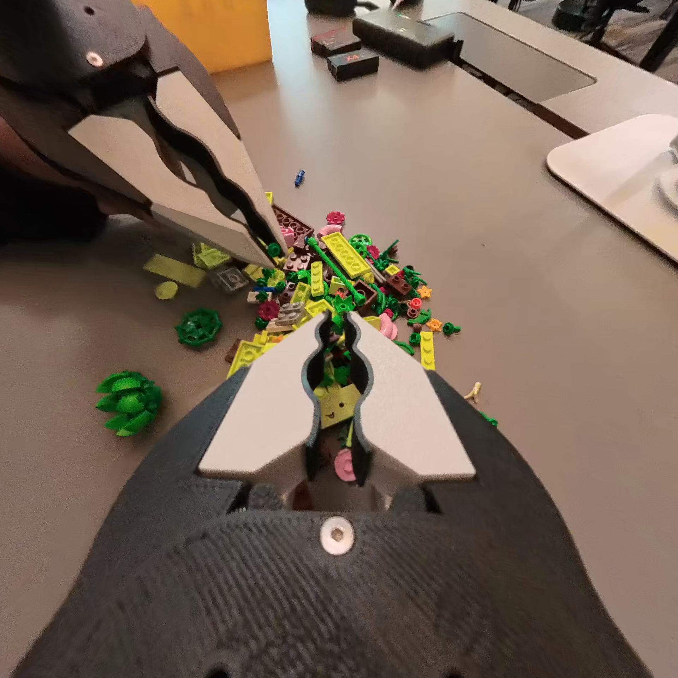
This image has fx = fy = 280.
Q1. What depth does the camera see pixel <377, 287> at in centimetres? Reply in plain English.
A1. Maybe 19 cm.

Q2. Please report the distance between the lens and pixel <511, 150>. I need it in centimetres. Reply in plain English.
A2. Looks like 27 cm.

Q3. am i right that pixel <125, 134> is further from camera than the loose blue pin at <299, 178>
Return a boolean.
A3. False

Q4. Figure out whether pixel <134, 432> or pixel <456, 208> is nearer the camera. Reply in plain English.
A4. I'd say pixel <134, 432>.

